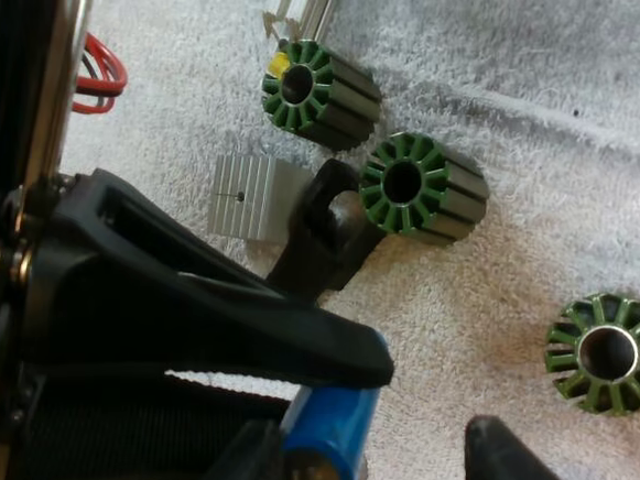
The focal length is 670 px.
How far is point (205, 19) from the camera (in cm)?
37.6
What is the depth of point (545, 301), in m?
0.26
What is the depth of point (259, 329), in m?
0.13
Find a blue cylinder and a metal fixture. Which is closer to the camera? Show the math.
Blue cylinder: at (325, 424), depth ≈ 12.5 cm
Metal fixture: at (611, 349), depth ≈ 21.6 cm
Comparison: 12.5 < 21.6
Closer: blue cylinder
